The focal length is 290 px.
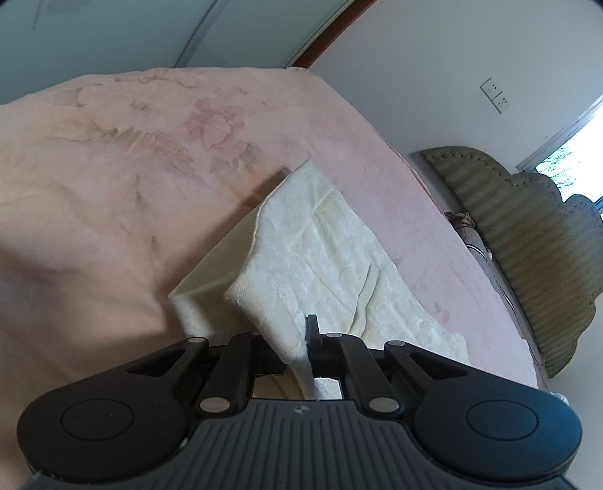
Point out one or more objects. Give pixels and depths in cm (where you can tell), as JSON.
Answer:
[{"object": "window", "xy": [582, 149]}, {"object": "pants", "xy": [316, 246], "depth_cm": 19.8}, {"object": "green padded headboard", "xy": [536, 242], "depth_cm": 123.1}]

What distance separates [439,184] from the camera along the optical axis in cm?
137.2

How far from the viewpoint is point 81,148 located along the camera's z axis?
12.5cm

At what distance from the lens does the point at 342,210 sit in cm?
23.7

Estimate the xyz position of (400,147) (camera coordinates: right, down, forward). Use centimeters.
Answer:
(50.4, -50.2, 137.2)

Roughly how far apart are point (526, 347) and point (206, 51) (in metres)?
1.485

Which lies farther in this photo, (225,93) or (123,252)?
(225,93)

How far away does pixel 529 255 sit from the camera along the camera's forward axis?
50.37 inches

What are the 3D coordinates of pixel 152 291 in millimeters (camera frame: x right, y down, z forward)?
(-71, 22, 125)

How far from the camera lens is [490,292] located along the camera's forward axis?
2.278ft

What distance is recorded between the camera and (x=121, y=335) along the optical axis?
0.338 ft

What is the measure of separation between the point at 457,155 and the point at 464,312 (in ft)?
3.524

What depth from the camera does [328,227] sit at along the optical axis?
0.216 m

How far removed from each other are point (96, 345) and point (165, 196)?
9.3cm

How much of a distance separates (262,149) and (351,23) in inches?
55.51

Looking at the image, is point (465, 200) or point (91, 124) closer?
point (91, 124)

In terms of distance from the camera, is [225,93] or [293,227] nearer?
[293,227]

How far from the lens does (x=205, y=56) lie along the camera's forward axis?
2.379 feet
